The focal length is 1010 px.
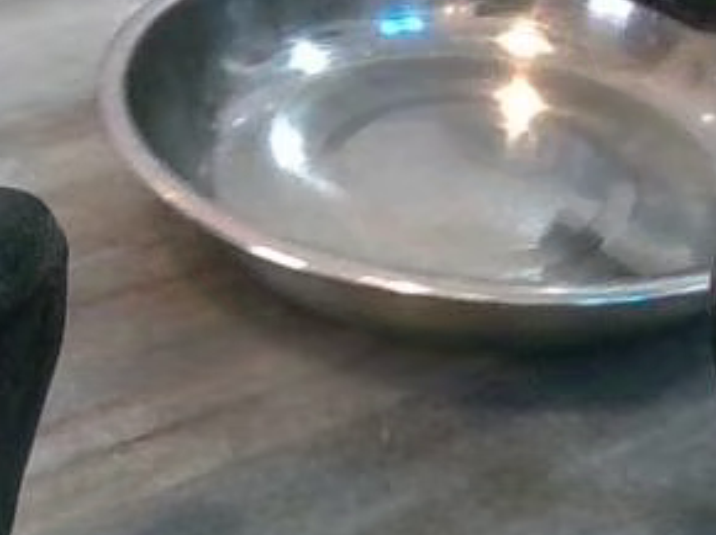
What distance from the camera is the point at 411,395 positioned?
0.163m

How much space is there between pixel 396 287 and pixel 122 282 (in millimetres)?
62

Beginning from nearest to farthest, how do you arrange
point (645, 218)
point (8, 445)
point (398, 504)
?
point (8, 445)
point (398, 504)
point (645, 218)

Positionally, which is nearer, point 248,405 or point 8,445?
point 8,445

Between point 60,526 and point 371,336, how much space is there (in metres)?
0.059

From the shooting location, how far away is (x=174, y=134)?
21.1 cm

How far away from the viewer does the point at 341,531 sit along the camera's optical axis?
0.143 meters

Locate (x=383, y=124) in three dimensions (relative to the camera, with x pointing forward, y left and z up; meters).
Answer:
(0.229, -0.006, 0.033)

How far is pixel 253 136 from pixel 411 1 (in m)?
0.063

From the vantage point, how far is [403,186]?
211 millimetres

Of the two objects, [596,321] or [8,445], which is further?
[596,321]

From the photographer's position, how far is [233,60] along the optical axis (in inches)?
9.33

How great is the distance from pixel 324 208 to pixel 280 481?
0.232 feet

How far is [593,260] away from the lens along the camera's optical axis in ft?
0.629

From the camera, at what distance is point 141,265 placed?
7.45 inches

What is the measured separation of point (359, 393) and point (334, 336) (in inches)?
0.54

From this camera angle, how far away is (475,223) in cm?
20.2

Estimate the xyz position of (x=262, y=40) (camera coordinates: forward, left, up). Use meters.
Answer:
(0.242, 0.023, 0.056)

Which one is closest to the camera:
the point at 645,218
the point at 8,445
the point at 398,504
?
the point at 8,445

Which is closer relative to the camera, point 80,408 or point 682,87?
point 80,408

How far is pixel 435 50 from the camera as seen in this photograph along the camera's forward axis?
254mm

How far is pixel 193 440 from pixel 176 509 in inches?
0.51

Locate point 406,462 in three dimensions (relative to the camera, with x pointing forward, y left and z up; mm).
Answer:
(152, -7, -29)
